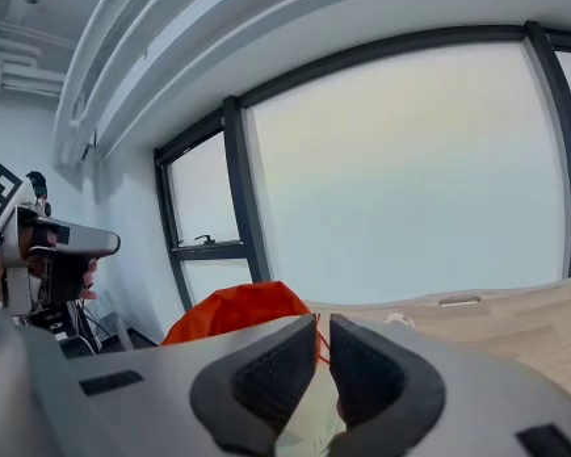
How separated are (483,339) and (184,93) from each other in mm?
1499

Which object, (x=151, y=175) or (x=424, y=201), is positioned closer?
(x=424, y=201)

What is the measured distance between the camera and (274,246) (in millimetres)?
1158

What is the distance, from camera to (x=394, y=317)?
0.953 feet

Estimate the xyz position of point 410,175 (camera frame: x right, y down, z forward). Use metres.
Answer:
(0.527, -0.227, 0.721)

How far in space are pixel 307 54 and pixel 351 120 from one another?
1.259 feet

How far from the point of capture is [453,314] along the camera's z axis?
1.204ft

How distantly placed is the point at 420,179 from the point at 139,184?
76.88 inches

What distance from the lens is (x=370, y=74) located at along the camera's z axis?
718 millimetres

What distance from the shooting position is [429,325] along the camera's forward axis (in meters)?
0.374

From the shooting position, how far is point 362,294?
3.024 ft

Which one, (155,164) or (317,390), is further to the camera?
(155,164)

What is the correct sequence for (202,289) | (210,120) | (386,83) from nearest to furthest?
(386,83) → (210,120) → (202,289)

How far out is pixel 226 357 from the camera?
0.227 feet

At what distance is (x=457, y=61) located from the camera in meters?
0.500

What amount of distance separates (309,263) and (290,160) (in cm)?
55.3

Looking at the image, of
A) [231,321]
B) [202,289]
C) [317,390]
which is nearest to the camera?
[231,321]

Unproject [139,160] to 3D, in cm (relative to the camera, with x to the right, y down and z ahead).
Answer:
(-124.0, -54.0, 147.7)

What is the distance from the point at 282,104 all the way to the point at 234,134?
12.48 inches

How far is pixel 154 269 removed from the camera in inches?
60.88

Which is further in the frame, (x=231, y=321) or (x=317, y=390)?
(x=317, y=390)

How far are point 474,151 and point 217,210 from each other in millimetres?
1459

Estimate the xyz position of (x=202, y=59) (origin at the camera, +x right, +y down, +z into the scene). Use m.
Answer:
(-0.442, -0.812, 0.780)
